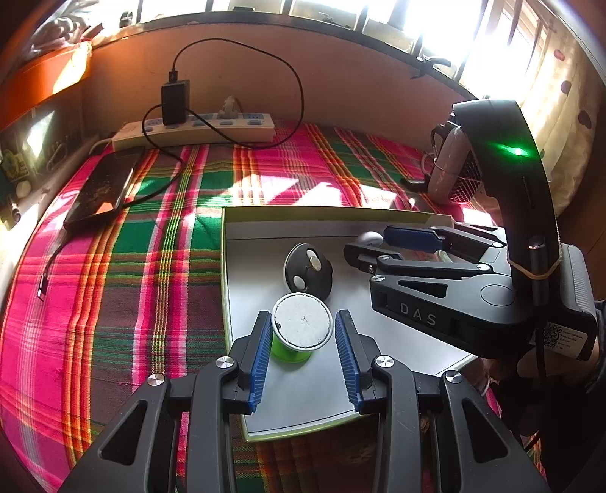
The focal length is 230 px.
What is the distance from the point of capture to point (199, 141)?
280 millimetres

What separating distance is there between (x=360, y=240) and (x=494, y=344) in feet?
0.447

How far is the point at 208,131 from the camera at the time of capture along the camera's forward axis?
27.5 cm

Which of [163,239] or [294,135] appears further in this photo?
[294,135]

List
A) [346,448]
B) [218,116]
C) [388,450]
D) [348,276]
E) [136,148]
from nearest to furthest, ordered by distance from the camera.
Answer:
[388,450], [346,448], [348,276], [136,148], [218,116]

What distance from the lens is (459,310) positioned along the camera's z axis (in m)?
0.076

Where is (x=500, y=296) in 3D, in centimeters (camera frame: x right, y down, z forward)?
(8.5, 1.7, 7.3)

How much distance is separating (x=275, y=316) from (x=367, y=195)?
208 mm

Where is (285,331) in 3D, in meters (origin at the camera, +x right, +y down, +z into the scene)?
(-0.009, 0.036, 0.111)

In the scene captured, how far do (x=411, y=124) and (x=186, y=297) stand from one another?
1.835ft

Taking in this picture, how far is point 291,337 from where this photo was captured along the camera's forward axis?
110 millimetres

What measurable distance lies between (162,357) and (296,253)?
11.2cm

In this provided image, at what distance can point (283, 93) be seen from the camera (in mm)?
359

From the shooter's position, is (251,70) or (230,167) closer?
(230,167)

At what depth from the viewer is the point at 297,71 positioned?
0.328 m

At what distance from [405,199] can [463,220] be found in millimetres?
120

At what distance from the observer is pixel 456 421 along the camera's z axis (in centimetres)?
4.4

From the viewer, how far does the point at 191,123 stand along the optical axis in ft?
0.899

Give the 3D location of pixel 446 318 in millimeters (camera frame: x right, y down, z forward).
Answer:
(59, 25, 82)

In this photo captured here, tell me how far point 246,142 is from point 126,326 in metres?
0.284

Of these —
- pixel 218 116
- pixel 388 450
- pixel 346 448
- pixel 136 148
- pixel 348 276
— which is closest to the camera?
pixel 388 450

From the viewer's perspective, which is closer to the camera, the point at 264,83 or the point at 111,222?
the point at 111,222

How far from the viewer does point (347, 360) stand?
88mm
